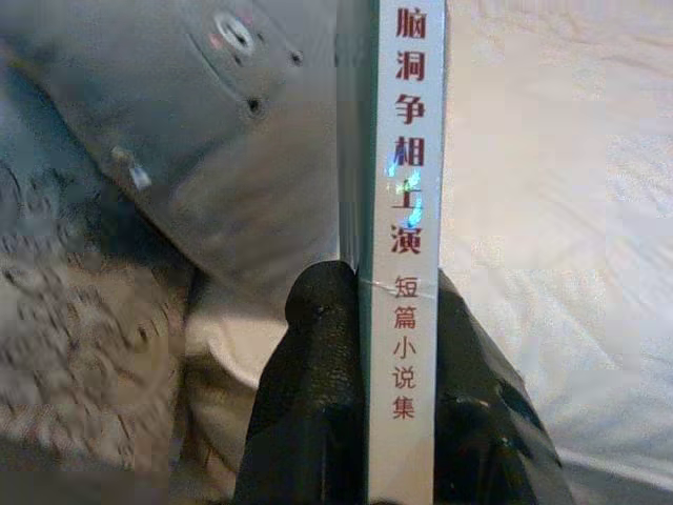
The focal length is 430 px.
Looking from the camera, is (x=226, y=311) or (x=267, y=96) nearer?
(x=267, y=96)

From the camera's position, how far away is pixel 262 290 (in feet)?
1.054

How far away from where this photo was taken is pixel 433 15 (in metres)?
0.064

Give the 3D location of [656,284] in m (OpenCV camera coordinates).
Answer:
(0.246, 0.023, 0.332)

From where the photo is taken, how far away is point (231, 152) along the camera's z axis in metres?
0.264

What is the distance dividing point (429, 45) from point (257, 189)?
0.227 m

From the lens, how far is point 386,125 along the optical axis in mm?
64

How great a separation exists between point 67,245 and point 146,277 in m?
0.059

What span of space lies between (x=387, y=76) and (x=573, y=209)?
38.8 centimetres

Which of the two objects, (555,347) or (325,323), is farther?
(555,347)

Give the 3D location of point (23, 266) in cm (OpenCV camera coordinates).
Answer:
(-18.5, 0.7, 25.0)

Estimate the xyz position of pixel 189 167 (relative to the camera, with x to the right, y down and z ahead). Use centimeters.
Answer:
(-9.0, -5.2, 25.9)

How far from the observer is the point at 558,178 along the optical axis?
42.8 cm

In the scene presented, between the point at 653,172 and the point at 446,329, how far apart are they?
1.576 feet

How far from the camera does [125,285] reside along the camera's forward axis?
30.5 centimetres

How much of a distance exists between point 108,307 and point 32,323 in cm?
4.9

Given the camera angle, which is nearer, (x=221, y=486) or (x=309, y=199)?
(x=309, y=199)

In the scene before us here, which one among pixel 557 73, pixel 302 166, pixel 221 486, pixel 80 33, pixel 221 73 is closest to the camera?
pixel 80 33

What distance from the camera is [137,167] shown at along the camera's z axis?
25.0 centimetres

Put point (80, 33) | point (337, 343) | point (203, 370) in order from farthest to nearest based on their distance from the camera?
point (203, 370) > point (80, 33) > point (337, 343)

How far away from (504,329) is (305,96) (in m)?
0.224

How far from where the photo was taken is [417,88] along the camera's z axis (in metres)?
0.064

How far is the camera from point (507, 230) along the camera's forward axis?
1.232 feet
